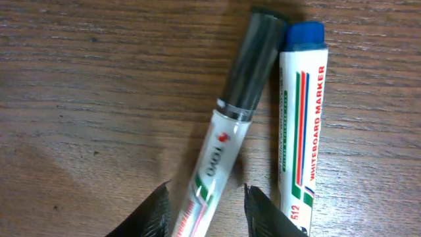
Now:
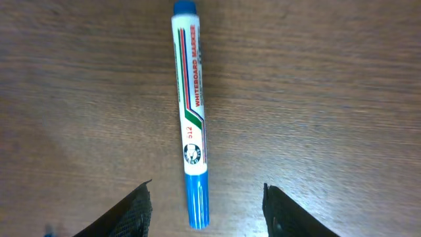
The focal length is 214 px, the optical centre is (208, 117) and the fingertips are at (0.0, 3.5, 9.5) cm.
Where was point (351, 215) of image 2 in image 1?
out of view
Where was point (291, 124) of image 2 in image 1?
out of view
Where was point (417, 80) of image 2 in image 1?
out of view
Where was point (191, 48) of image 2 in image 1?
[315, 101]
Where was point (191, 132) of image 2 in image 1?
[298, 212]
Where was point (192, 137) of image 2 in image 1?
[298, 218]
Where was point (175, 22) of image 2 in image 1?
[295, 62]
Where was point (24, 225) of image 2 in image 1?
out of view
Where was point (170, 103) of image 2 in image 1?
[261, 162]
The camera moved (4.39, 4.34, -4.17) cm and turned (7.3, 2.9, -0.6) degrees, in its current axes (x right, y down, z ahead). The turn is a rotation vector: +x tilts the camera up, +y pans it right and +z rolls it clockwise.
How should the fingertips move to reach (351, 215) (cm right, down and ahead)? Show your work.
In image 1: out of view, so can't triangulate
Depth: about 15.2 cm
Right of the camera = (x - centre x) * depth / focal length = (351 - 208) * 15.2 / 214 = 10.2 cm
Down from the camera = (y - centre y) * depth / focal length = (215 - 117) * 15.2 / 214 = 7.0 cm
From the fingertips = (right, down, depth) - fingertips = (10.2, 7.0, 15.2) - (0.0, 3.5, 9.5) = (10.2, 3.5, 5.7) cm
Between the fingers? no
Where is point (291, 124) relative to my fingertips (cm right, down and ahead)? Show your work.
In image 1: out of view, so can't triangulate
Depth: about 14.2 cm
Right of the camera = (x - centre x) * depth / focal length = (291 - 208) * 14.2 / 214 = 5.5 cm
Down from the camera = (y - centre y) * depth / focal length = (124 - 117) * 14.2 / 214 = 0.5 cm
From the fingertips = (right, down, depth) - fingertips = (5.5, 0.5, 14.2) - (0.0, 3.5, 9.5) = (5.5, -3.0, 4.7) cm
Between the fingers? no
